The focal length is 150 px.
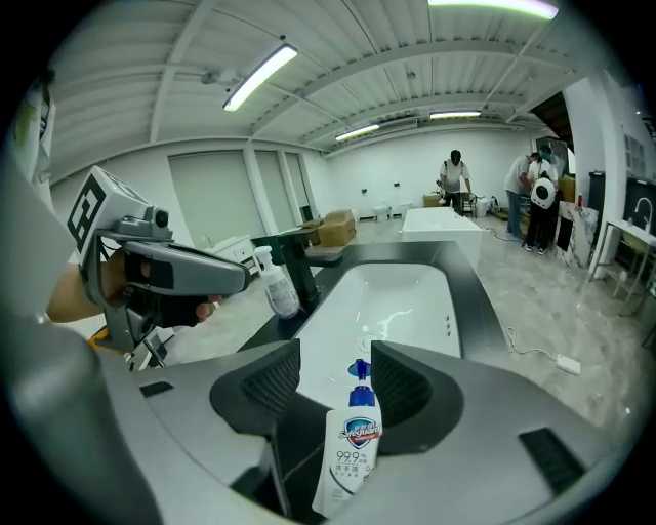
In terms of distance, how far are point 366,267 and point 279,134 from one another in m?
4.247

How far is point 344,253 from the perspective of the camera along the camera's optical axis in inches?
26.57

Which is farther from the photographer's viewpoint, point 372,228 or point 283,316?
point 372,228

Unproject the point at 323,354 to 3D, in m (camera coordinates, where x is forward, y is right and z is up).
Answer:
(0.336, -0.019, -0.210)

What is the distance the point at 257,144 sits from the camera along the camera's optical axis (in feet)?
9.200

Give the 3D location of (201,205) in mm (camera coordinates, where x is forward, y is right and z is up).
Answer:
(2165, -2303, 1055)

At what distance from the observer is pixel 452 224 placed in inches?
54.46

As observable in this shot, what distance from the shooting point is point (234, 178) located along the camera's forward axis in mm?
2628

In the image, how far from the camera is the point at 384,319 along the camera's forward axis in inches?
17.09

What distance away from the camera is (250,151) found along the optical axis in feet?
8.817

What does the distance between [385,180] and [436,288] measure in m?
4.941

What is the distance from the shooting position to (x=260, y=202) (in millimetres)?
3072

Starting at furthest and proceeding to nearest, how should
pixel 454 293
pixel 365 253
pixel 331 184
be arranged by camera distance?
pixel 331 184, pixel 365 253, pixel 454 293

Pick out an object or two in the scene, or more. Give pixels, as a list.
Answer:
- fallen bottle (351,450)

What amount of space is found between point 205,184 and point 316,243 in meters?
2.661

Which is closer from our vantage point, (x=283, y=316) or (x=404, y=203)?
(x=283, y=316)

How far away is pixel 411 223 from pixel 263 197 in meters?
2.997

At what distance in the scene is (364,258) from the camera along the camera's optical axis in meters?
0.583
